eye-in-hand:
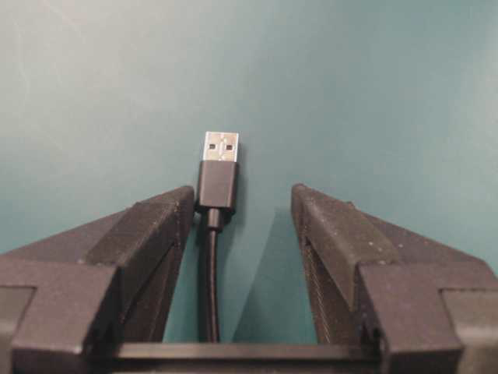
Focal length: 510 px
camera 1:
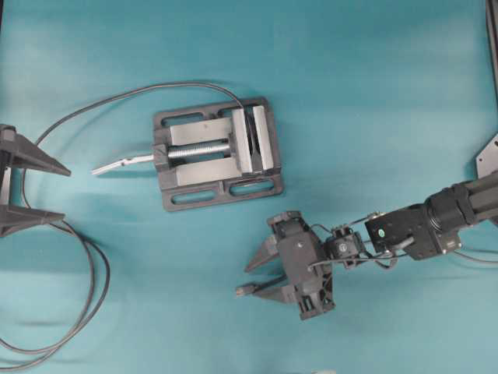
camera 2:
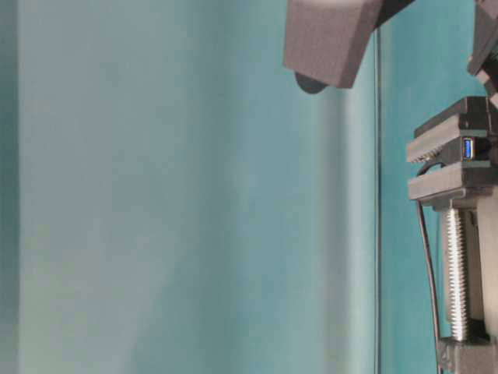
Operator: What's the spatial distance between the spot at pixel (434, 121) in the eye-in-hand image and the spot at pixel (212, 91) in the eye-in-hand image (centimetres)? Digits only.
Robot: 7.5
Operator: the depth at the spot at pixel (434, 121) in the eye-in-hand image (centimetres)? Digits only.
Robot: 16.9
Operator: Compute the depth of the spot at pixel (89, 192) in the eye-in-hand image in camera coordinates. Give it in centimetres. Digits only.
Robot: 15.5
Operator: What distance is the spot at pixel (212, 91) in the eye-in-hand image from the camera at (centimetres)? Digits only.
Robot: 16.7
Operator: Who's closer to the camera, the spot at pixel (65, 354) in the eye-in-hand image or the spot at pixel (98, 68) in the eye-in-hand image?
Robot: spot at pixel (65, 354) in the eye-in-hand image
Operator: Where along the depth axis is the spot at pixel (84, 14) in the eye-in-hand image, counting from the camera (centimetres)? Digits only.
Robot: 16.4
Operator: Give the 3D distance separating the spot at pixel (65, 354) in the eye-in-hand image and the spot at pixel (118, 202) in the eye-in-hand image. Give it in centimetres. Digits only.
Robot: 9.0
